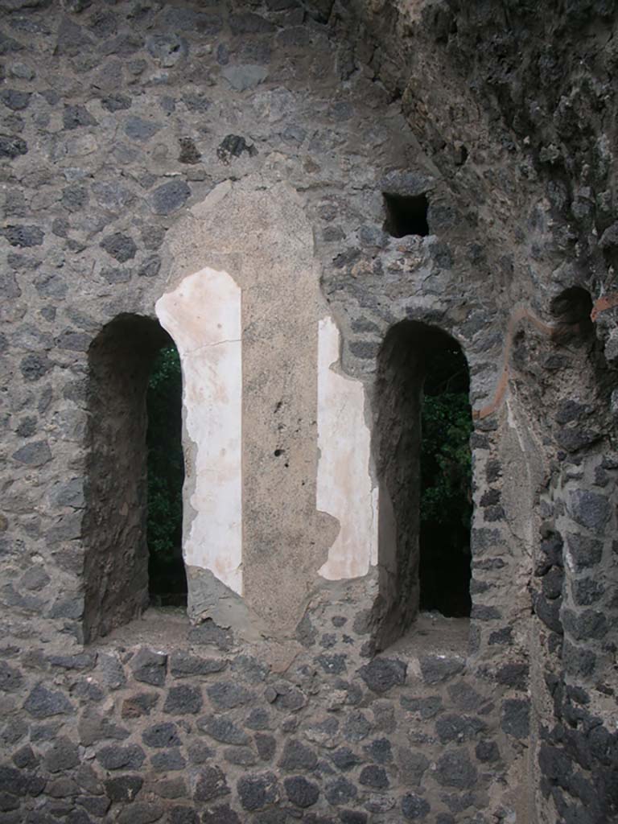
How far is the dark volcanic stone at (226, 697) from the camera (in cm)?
338.7
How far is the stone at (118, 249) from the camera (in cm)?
380.2
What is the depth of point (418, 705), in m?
3.467
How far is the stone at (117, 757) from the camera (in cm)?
351.0
